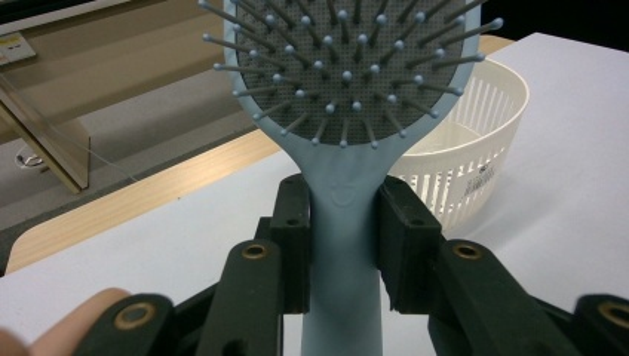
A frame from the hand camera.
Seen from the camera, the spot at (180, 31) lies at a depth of 56.1 in.
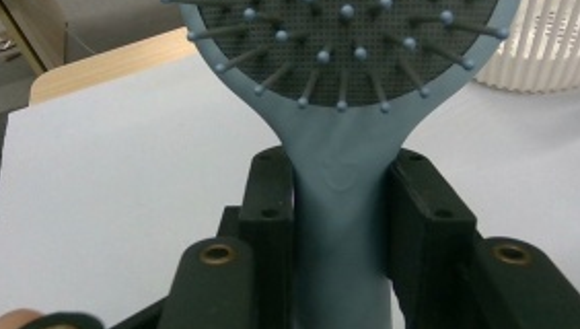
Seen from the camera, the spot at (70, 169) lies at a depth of 12.7 in.
